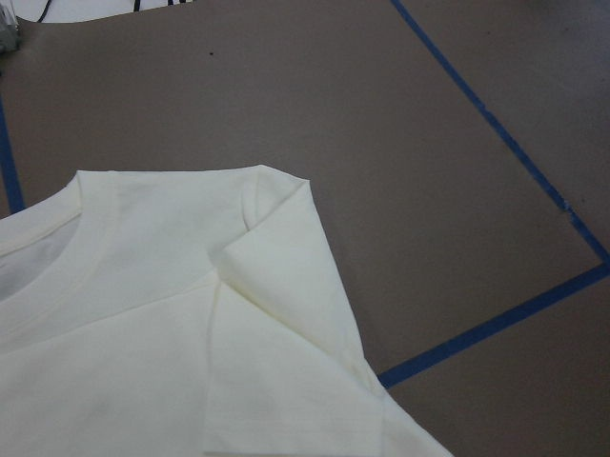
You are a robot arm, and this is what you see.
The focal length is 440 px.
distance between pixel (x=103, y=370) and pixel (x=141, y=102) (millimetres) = 224
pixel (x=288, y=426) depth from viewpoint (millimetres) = 271
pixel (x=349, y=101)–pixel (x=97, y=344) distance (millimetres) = 279
